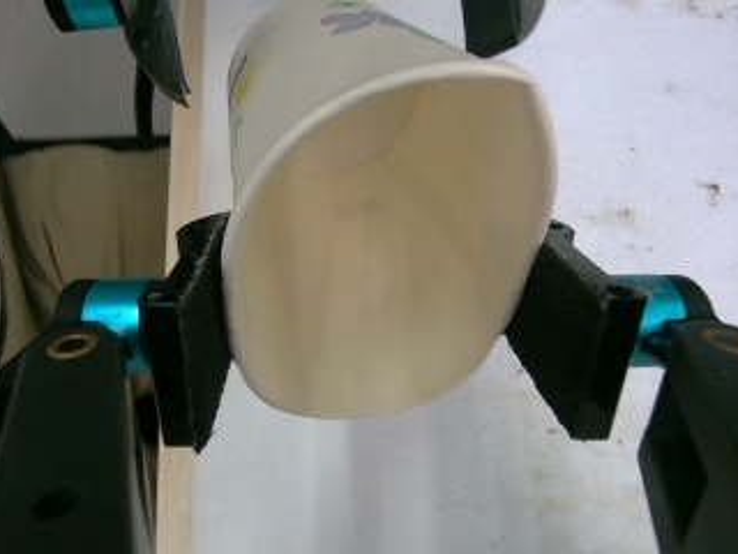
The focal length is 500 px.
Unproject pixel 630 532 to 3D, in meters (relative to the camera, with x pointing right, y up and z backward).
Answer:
(0.107, -0.104, -0.213)

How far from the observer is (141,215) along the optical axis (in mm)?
328

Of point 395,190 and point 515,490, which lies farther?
point 515,490

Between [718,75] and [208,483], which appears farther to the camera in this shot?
[718,75]

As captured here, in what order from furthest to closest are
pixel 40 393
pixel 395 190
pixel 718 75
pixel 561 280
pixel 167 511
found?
pixel 718 75
pixel 167 511
pixel 395 190
pixel 561 280
pixel 40 393

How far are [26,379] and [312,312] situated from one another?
0.057 m

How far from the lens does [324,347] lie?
0.105 m

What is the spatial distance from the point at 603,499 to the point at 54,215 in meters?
0.352

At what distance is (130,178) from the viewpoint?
0.337 metres

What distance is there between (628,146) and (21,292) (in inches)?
13.99

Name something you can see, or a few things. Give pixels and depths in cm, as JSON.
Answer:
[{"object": "paper cup", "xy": [383, 243], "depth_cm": 12.0}, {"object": "white table cover", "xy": [693, 128], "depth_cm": 27.9}]

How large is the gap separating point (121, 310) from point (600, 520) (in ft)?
0.705

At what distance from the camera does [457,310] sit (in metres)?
0.108

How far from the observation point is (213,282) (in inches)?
3.26

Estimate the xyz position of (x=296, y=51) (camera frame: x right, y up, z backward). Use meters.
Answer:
(-0.013, 0.041, -0.091)

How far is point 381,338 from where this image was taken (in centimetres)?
11.0

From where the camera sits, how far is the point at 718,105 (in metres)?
0.285

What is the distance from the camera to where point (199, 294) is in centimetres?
7.6
